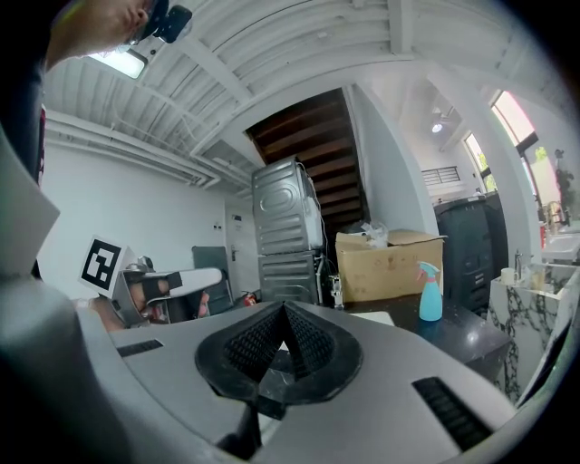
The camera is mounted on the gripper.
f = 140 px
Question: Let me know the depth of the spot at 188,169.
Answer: 170.5 cm.

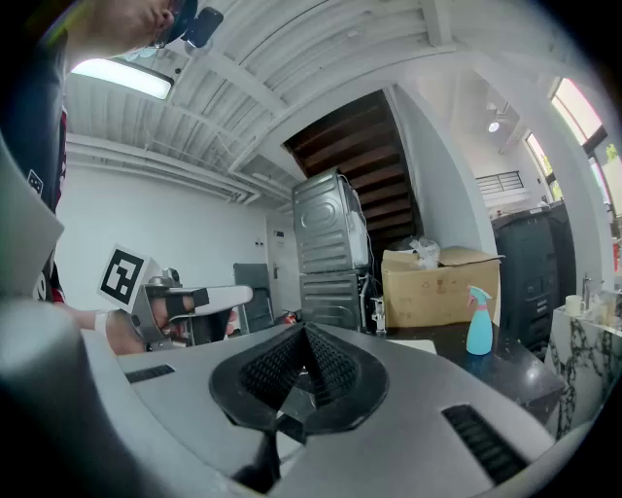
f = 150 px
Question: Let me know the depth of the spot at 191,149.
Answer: 140.7 cm.

